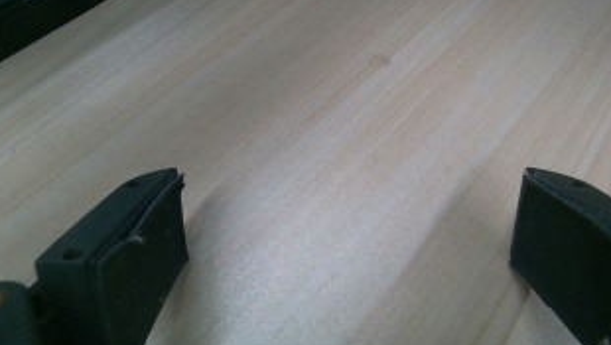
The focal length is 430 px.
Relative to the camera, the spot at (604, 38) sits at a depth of 5.3 in.
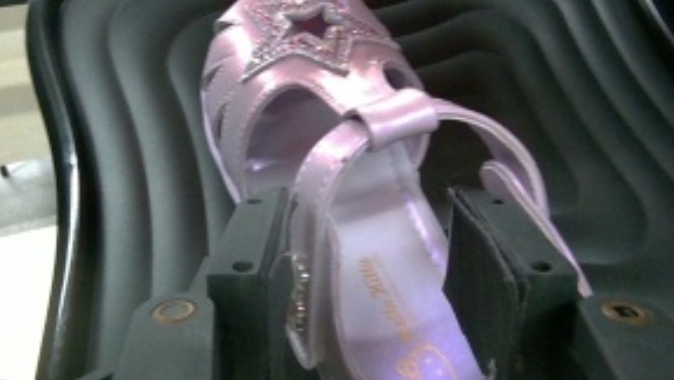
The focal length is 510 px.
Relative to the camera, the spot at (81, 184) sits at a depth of 6.9 in.
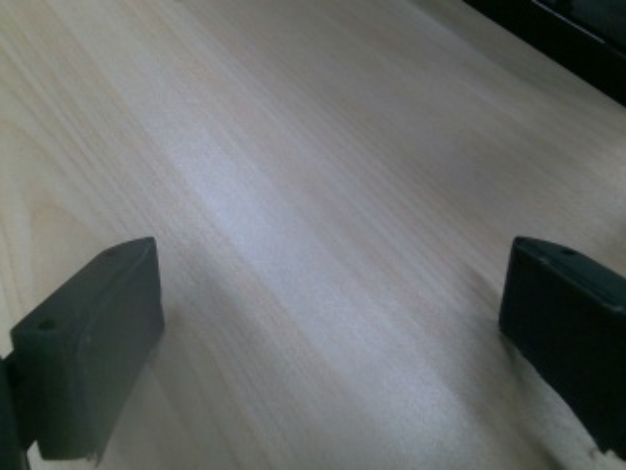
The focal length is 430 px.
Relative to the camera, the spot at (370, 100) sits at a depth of 5.4 in.
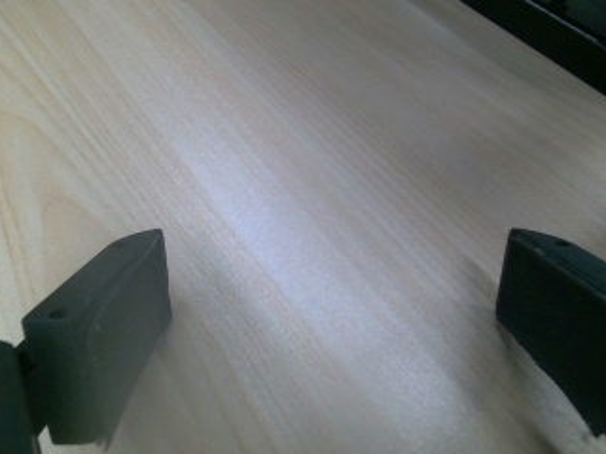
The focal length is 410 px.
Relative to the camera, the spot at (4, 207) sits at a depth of 4.6 in.
